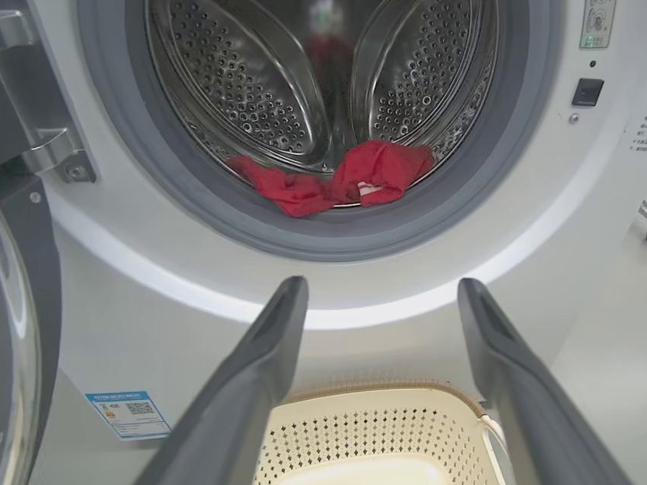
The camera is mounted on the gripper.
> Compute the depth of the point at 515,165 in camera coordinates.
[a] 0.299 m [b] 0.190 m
a
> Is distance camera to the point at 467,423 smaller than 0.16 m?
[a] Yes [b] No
b
